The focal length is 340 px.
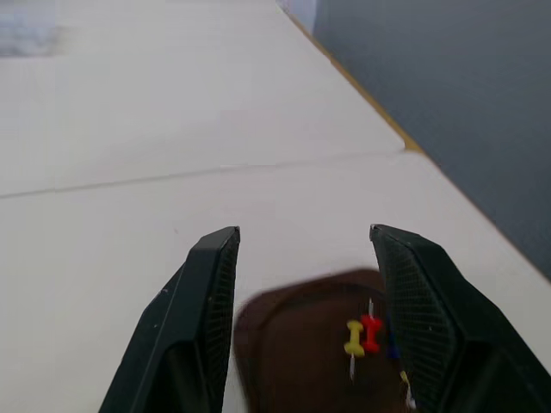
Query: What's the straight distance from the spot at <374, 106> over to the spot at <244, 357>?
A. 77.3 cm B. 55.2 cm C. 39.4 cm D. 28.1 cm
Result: D. 28.1 cm
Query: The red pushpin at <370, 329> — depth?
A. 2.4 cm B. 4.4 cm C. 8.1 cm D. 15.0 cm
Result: D. 15.0 cm
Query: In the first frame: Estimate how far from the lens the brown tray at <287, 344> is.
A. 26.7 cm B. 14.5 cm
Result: B. 14.5 cm
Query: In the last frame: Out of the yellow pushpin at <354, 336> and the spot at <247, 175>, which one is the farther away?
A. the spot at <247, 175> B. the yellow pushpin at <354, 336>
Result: A. the spot at <247, 175>
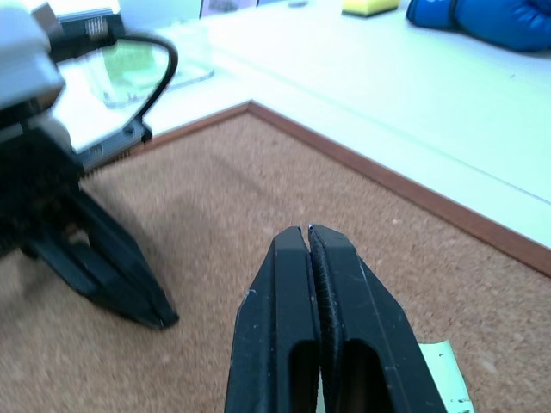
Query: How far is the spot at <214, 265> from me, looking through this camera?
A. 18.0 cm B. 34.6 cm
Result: A. 18.0 cm
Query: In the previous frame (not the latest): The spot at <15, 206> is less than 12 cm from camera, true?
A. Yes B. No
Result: B. No
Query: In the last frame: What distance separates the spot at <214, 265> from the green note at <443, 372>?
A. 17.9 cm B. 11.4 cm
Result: B. 11.4 cm
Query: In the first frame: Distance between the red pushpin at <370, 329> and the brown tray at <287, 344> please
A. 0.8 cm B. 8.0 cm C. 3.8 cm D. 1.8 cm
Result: C. 3.8 cm
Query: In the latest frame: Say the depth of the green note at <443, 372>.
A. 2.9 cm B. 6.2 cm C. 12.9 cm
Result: C. 12.9 cm
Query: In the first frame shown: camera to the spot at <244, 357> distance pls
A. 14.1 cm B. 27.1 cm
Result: A. 14.1 cm
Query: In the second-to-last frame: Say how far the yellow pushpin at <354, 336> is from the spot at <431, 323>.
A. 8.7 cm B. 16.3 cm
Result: A. 8.7 cm
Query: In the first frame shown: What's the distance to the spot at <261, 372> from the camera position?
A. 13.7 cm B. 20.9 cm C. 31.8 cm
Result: A. 13.7 cm
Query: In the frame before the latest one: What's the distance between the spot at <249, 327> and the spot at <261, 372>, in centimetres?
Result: 2.0 cm
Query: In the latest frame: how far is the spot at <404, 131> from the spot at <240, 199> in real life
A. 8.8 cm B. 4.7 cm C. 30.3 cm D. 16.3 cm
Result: D. 16.3 cm
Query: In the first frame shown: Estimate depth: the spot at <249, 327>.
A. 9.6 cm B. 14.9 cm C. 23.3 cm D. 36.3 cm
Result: B. 14.9 cm
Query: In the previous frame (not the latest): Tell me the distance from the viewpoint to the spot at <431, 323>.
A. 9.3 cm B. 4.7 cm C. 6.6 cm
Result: C. 6.6 cm
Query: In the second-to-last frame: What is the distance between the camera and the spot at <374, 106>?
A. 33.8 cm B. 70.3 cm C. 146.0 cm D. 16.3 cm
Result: A. 33.8 cm
